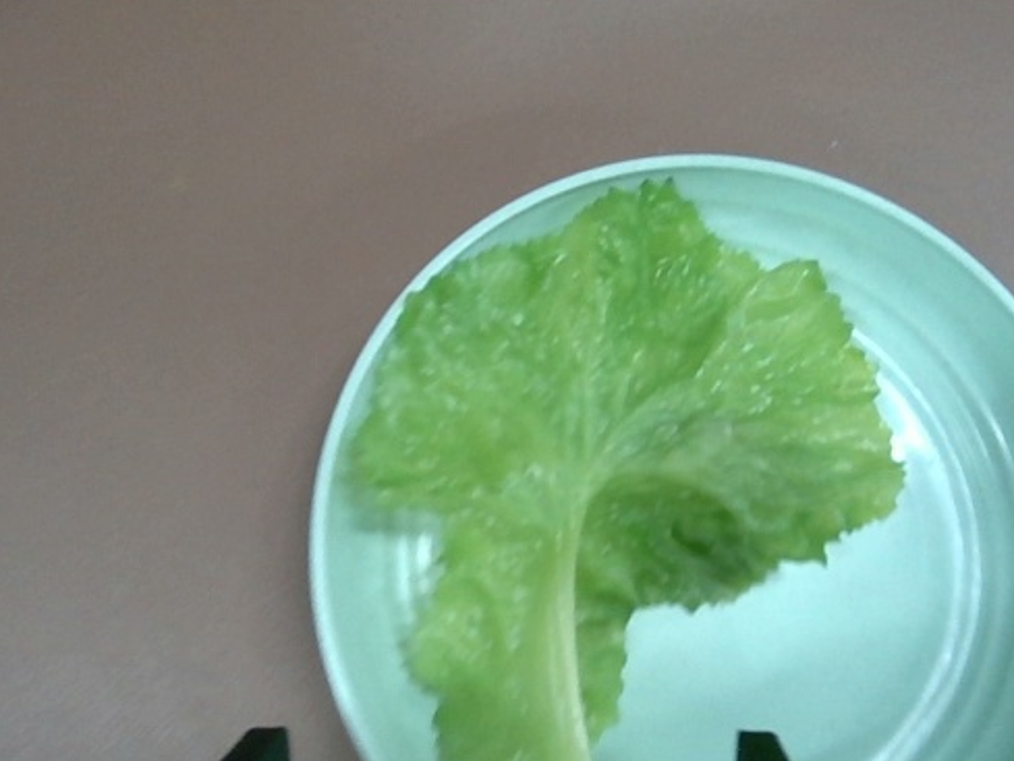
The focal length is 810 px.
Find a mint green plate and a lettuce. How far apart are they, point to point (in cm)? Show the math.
Mint green plate: pixel (932, 670), depth ≈ 21.2 cm
Lettuce: pixel (627, 417), depth ≈ 19.5 cm
Offset across the image ≈ 10.5 cm
Depth offset = 21.2 - 19.5 = 1.7 cm
Distance = √(offset across the image² + depth offset²) = √(10.5² + 1.7²) = 10.6 cm
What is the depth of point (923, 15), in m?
0.256
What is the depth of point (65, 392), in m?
0.213
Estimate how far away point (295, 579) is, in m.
0.210
